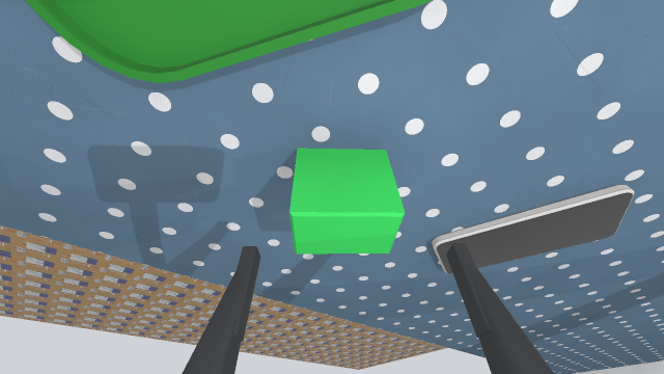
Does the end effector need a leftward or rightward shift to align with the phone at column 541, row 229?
right
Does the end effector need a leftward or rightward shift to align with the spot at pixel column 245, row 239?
left
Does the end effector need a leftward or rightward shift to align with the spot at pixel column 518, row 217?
right
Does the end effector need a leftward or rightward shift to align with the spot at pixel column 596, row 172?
right
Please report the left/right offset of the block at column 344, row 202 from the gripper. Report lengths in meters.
0.004 m left
